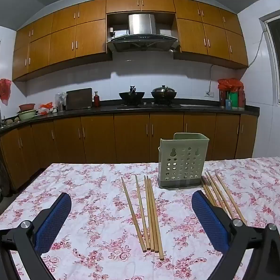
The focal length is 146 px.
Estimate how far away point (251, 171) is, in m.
0.431
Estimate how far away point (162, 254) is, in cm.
20.0
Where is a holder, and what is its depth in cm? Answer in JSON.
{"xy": [182, 163], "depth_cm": 37.1}
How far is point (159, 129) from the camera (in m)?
1.538
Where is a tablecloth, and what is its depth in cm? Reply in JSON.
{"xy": [90, 261], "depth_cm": 18.8}
